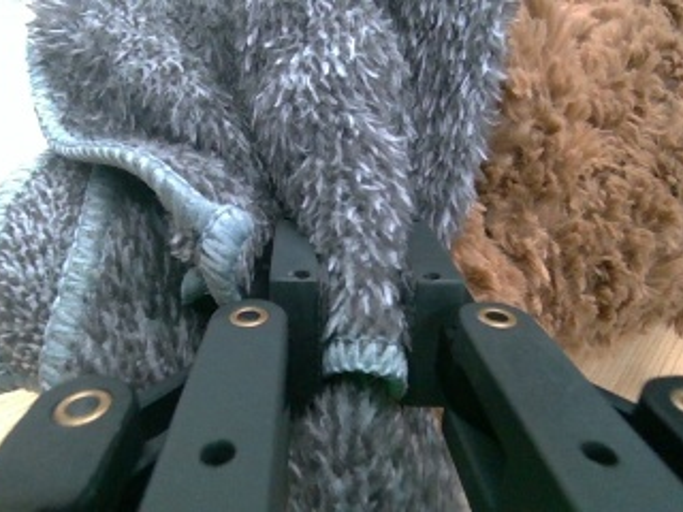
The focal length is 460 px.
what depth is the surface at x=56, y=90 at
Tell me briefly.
Its depth is about 4.2in.

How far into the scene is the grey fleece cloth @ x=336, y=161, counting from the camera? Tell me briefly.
Maybe 3.6in.

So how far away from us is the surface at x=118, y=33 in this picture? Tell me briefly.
4.0in from the camera.

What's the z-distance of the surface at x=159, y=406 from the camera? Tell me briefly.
That's 2.7in.

